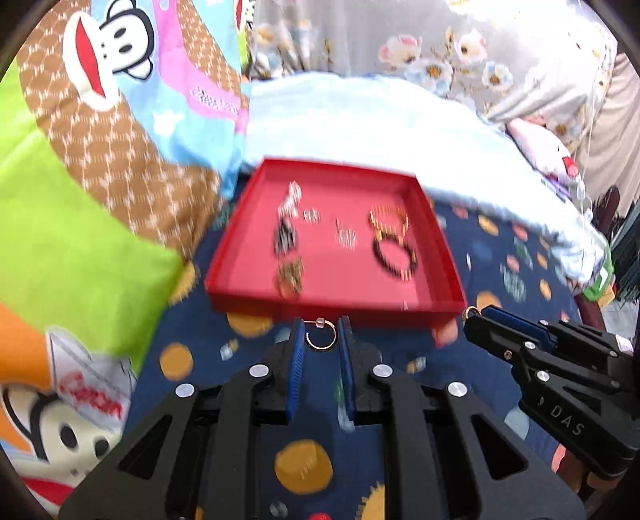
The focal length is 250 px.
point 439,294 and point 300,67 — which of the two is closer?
point 439,294

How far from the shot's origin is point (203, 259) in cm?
27.2

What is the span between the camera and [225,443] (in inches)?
1.79

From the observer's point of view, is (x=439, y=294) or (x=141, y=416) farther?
(x=439, y=294)

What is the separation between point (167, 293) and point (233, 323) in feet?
0.270

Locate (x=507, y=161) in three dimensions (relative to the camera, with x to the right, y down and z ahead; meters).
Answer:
(0.636, -0.334, 0.606)

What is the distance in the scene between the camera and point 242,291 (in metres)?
0.193

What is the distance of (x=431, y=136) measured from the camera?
54.8cm

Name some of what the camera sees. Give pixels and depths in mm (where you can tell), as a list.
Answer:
- red tray (440, 256): 264 mm
- gold hoop earring (320, 339)

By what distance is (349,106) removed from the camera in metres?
0.606

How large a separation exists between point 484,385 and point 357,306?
17.5cm

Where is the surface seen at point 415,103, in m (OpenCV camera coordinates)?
(0.378, -0.621, 0.775)

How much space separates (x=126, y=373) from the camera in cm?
15.9

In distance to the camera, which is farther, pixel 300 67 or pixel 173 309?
pixel 300 67

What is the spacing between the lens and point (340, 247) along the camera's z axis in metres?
0.302

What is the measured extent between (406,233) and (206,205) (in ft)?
0.896

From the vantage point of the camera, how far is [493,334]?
11.2 centimetres

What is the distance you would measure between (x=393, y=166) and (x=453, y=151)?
0.271 m
